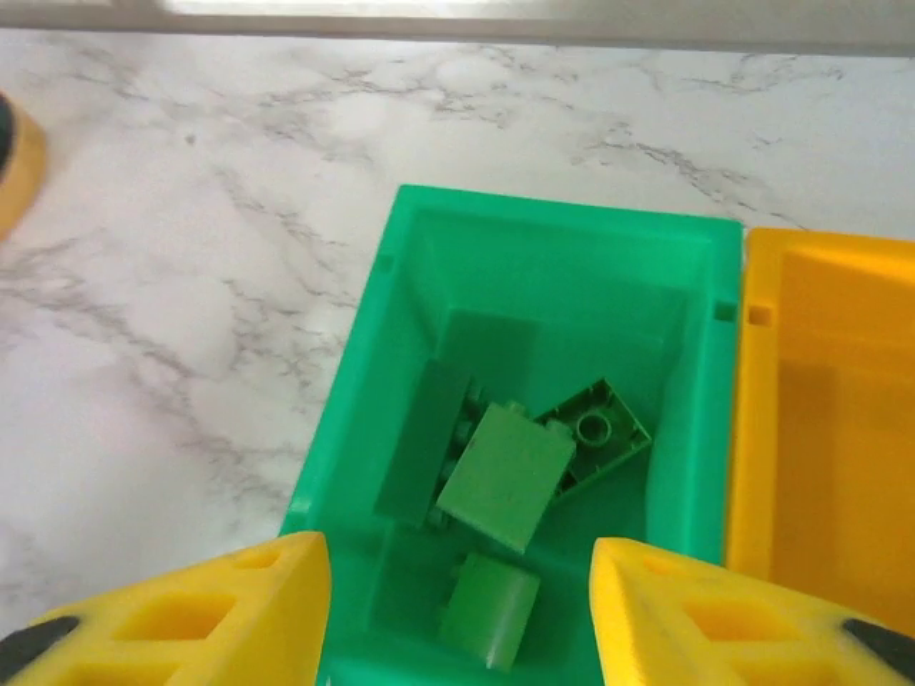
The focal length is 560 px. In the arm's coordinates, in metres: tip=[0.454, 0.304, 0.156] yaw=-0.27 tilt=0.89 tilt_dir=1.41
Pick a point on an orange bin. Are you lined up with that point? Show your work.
Orange bin: pixel (821, 520)
Spot straight below the gripper: (504, 593)
Offset right in the image ≈ 0.118 m
Offset up in the image ≈ 0.026 m
Image right, in the arm's axes = (cos(yaw), sin(yaw)) = (cos(-0.27), sin(-0.27)) = (0.964, -0.267)
Image up, in the arm's axes = (-sin(yaw), cos(yaw)) = (0.267, 0.964)
Move = offset right × image right + offset up × image up = 0.118 × (0.964, -0.267) + 0.026 × (0.267, 0.964) = (0.121, -0.006) m
New position = tip + move = (0.454, 0.304) + (0.121, -0.006) = (0.575, 0.298) m
Length of the move = √(0.121² + (-0.006)²) = 0.121 m
Lined up (within 0.02 m)? 0.121 ≥ 0.02, so no
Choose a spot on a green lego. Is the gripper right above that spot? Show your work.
Green lego: pixel (488, 613)
Spot straight below the gripper: (504, 593)
Offset right in the image ≈ -0.006 m
Offset up in the image ≈ -0.006 m
Image right, in the arm's axes = (cos(yaw), sin(yaw)) = (cos(-0.27), sin(-0.27)) = (0.964, -0.267)
Image up, in the arm's axes = (-sin(yaw), cos(yaw)) = (0.267, 0.964)
Move = offset right × image right + offset up × image up = -0.006 × (0.964, -0.267) + (-0.006) × (0.267, 0.964) = (-0.007, -0.004) m
New position = tip + move = (0.454, 0.304) + (-0.007, -0.004) = (0.447, 0.300) m
Length of the move = √((-0.007)² + (-0.004)²) = 0.008 m
Lined up (within 0.02 m)? 0.008 < 0.02, so yes
